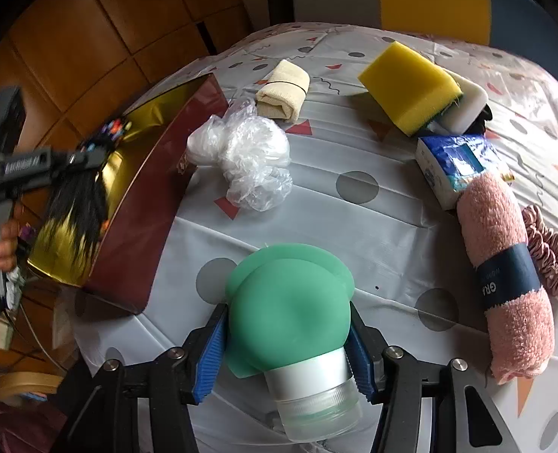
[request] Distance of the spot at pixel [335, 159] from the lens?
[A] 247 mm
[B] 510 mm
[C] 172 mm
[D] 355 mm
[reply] [C] 172 mm
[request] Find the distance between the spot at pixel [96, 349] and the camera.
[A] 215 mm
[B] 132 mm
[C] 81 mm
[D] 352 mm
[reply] [B] 132 mm
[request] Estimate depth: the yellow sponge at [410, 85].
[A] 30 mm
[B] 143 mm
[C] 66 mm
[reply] [B] 143 mm
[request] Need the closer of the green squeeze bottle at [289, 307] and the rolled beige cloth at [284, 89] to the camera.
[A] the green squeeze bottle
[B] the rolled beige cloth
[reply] [A] the green squeeze bottle
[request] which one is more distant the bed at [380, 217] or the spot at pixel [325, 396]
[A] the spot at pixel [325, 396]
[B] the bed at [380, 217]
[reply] [B] the bed at [380, 217]
